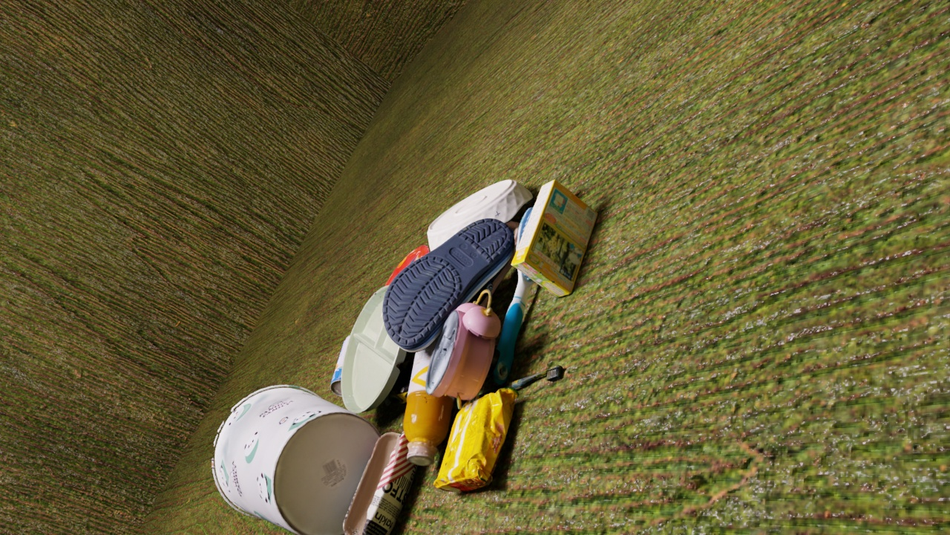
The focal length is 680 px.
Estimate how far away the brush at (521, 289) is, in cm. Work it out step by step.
Edge pixels: (531, 207), (501, 386)
Real size across the line of sight: about 25.9 cm
Apparent size = sqrt((531 - 501)^2 + (386 - 207)^2) = 181 px
Depth = focal length * real size / apparent size = 680 * 25.9 / 181 = 97.3 cm
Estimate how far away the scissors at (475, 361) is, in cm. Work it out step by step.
Edge pixels: (468, 303), (458, 406)
Real size across the line of sight: about 14.6 cm
Apparent size = sqrt((468 - 458)^2 + (406 - 303)^2) = 103 px
Depth = focal length * real size / apparent size = 680 * 14.6 / 103 = 96.4 cm
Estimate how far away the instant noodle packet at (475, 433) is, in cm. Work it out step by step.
Edge pixels: (498, 389), (465, 491)
Real size across the line of sight: about 13.4 cm
Apparent size = sqrt((498 - 465)^2 + (491 - 389)^2) = 107 px
Depth = focal length * real size / apparent size = 680 * 13.4 / 107 = 85.2 cm
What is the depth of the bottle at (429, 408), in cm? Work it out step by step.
Edge pixels: (430, 351), (413, 464)
Real size across the line of sight: about 16.3 cm
Apparent size = sqrt((430 - 413)^2 + (464 - 351)^2) = 114 px
Depth = focal length * real size / apparent size = 680 * 16.3 / 114 = 97.2 cm
